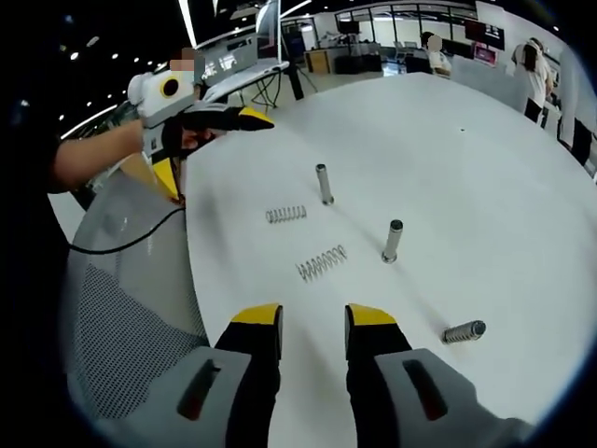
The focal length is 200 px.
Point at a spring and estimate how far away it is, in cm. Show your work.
Position in the image: (324, 261)
Opposite edges: (300, 274), (345, 253)
Apparent size = sqrt((345 - 300)^2 + (274 - 253)^2) = 50 px
Real size ≈ 5.3 cm
Depth = focal length * real size / apparent size = 200 * 5.3 / 50 = 21.2 cm
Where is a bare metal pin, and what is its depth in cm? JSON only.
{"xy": [322, 173], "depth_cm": 21.5}
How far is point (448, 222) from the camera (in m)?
0.195
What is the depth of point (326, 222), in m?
0.239
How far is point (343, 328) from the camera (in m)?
0.158
